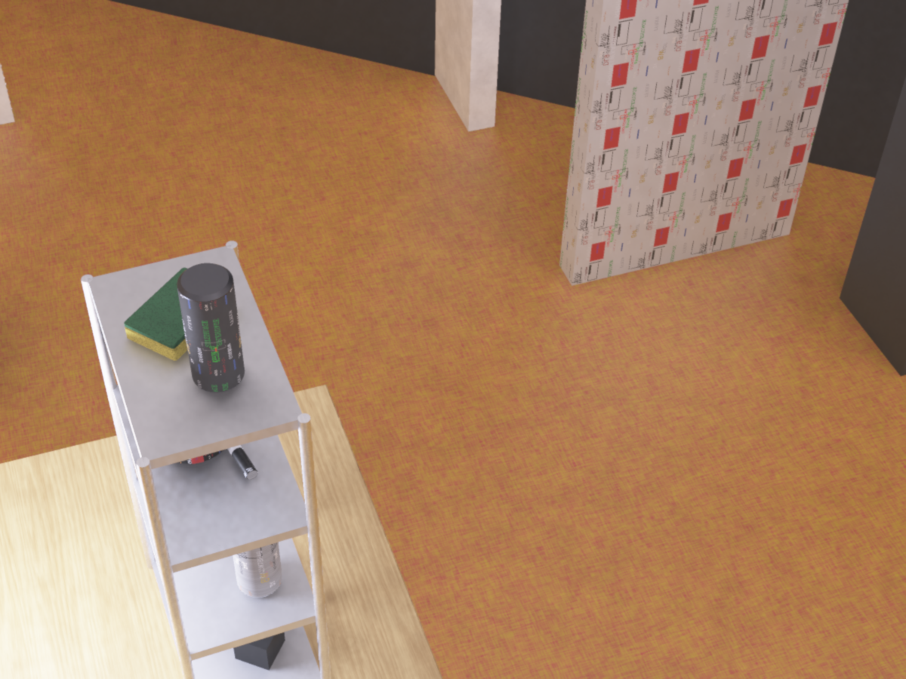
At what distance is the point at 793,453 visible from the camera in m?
2.849

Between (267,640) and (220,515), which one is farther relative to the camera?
(267,640)

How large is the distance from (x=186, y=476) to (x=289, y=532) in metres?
0.140

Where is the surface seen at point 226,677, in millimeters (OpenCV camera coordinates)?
(-284, 425, 1766)

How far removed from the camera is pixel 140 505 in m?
1.744

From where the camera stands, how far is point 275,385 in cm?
141.6

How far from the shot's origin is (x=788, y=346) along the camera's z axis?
10.039 feet

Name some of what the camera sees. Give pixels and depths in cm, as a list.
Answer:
- can (211,327): 133.8 cm

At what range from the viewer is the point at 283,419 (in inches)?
54.51

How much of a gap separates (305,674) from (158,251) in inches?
65.47

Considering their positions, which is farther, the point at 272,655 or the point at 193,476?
the point at 272,655

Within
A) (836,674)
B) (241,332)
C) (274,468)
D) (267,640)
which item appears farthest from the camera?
(836,674)

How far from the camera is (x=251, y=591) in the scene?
1634 millimetres

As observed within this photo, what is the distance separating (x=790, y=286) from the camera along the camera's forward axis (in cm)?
319.4

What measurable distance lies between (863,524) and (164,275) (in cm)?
168.8

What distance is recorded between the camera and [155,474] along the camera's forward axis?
1553mm

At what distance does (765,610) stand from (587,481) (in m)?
0.428

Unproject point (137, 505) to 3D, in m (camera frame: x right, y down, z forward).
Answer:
(-0.402, 0.211, 1.794)
